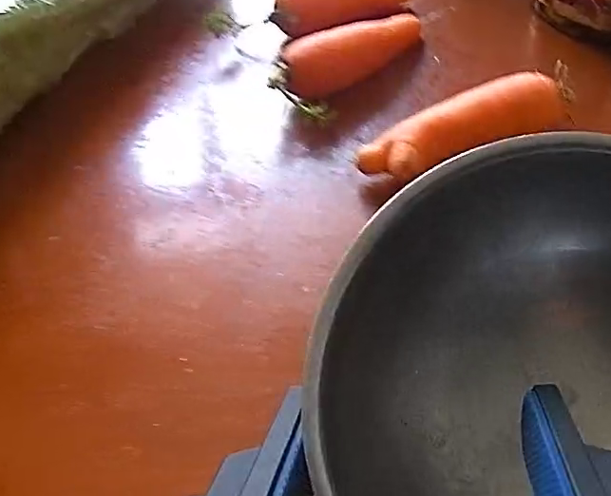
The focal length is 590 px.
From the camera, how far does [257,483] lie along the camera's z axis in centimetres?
8.9

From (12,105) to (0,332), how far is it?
0.479 feet

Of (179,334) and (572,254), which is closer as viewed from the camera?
(572,254)

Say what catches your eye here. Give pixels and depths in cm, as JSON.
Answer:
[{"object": "brown table", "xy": [74, 348], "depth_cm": 22.3}, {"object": "grey steel bowl", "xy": [530, 291], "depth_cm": 13.6}]

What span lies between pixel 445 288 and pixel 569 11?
0.27 metres

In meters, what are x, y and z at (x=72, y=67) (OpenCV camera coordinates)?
(-0.160, -0.117, 0.355)

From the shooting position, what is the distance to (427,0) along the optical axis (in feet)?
1.18

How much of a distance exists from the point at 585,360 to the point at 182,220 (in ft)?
0.59

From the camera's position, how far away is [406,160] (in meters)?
0.23

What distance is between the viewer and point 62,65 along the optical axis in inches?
13.14

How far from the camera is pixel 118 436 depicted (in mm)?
198

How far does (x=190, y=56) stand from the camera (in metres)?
0.34

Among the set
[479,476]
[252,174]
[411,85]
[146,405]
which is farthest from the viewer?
[411,85]

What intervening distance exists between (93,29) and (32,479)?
0.27 m

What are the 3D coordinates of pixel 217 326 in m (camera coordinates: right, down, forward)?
(-0.034, 0.030, 0.221)

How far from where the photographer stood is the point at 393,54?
305 mm

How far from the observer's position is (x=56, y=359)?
22.0 cm

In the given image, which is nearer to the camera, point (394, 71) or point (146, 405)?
point (146, 405)
